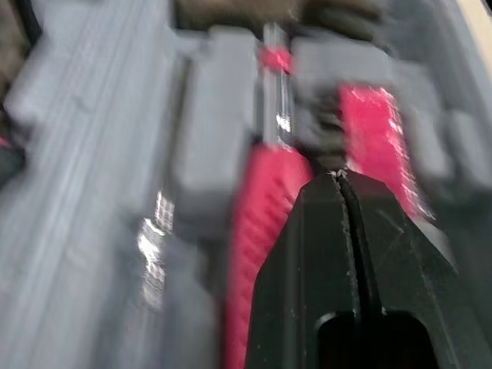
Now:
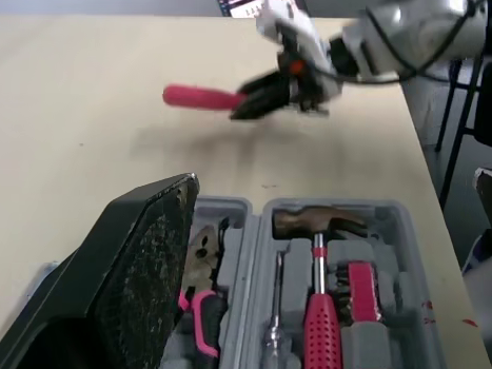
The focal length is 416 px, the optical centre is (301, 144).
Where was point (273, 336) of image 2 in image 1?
[145, 247]
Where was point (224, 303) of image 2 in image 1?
[16, 156]
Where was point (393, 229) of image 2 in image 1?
[423, 36]
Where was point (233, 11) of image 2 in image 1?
out of view
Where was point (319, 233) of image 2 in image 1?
[275, 23]
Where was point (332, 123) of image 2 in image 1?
out of view
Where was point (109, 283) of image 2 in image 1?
on the gripper
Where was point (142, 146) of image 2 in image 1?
out of view
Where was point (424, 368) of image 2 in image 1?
out of view
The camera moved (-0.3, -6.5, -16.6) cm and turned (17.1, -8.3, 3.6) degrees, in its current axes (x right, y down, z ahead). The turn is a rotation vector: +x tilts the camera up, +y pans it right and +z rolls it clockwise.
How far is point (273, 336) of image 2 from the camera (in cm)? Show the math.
In image 1: (145, 247)
Lens distortion: small
Without the rotation = (145, 247) rotated by (-17.1, 8.3, -3.6) degrees = (207, 395)
Parallax in x = 207 - 273 = -66 px
Pixels from centre = 207 - 301 = -94 px
Depth = (focal length · move right - pixels from centre · move ahead) / parallax = (416 · (-0.3) - (-94) · (-16.6)) / (-66) = (-124.8 - 1560.4) / (-66) = -1685.2 / (-66) = 25.5 cm
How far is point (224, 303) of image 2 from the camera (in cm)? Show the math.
In image 1: (16, 156)
Lens distortion: too large to triangulate
Estimated depth ≈ 26.6 cm
